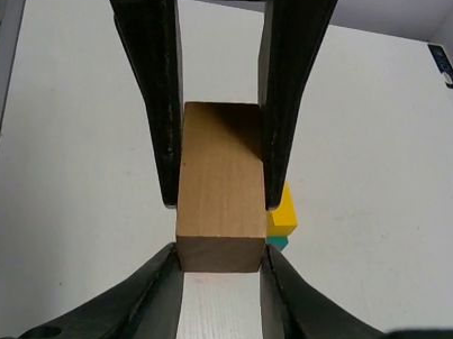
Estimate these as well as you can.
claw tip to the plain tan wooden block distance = 3 centimeters
